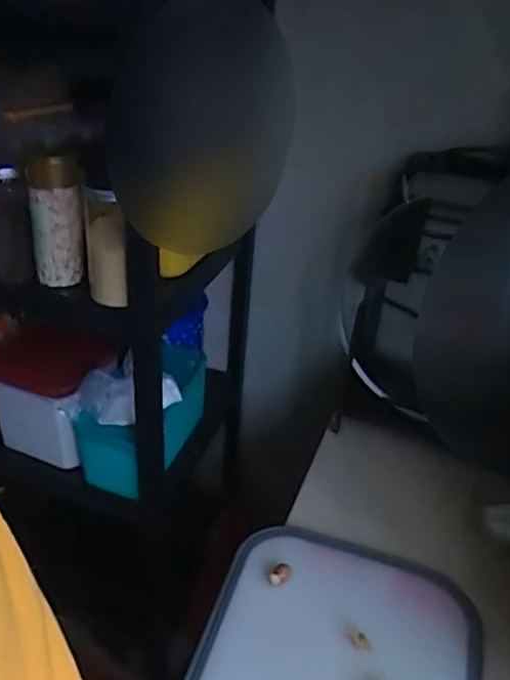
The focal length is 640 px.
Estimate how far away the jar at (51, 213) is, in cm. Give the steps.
Endpoints: (51, 155), (64, 287)
Physical size ≈ 17.3 cm
Apparent size = √((64 - 51)² + (287 - 155)²) = 133 px
Distance = focal length × physical size / apparent size = 640 × 17.3 / 133 = 83.2 cm
